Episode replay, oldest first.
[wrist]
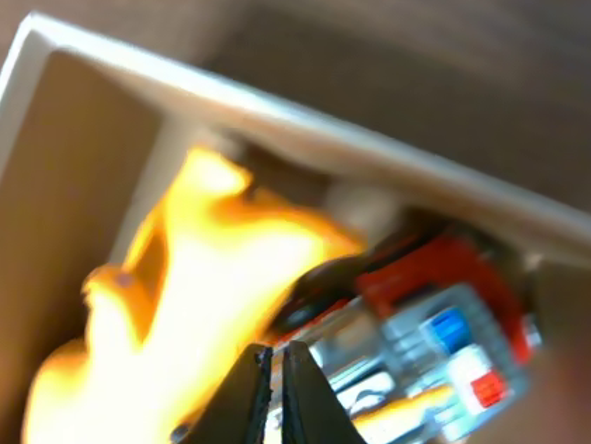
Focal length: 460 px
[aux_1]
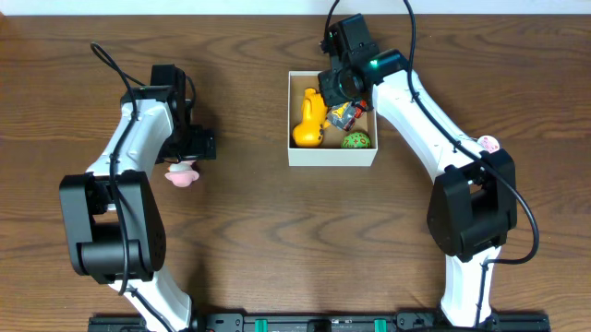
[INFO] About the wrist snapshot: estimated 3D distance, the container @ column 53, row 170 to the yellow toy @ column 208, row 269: 6.5 cm.
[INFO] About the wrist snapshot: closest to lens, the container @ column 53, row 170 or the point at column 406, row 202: The container @ column 53, row 170.
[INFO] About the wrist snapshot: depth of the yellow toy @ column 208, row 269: 14.7 cm.
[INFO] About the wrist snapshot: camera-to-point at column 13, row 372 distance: 18.0 cm.
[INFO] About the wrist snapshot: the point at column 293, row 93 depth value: 21.1 cm.
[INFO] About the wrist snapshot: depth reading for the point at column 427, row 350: 13.7 cm.
